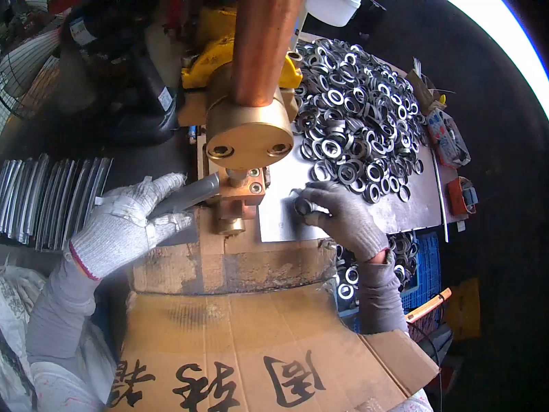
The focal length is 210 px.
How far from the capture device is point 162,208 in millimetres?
255

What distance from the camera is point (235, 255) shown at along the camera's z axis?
1.354 ft

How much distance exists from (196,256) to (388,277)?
14.49 inches

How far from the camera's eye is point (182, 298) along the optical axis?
0.361 metres

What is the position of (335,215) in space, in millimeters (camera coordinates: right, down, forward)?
(106, 17, 356)

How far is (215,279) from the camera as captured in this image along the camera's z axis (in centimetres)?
39.5

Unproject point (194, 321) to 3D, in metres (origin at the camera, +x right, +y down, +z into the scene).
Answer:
(-0.131, 0.201, 0.306)

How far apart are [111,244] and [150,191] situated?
0.264 feet

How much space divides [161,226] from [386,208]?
577mm

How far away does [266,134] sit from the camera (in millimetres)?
113

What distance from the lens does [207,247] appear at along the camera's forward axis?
0.400 meters

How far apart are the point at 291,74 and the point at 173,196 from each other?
0.726ft

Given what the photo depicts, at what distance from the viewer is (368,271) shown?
0.333 m

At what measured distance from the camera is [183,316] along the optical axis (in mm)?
311

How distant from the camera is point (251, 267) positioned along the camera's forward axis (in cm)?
42.0

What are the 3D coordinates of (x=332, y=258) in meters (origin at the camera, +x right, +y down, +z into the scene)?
(0.137, 0.120, 0.466)
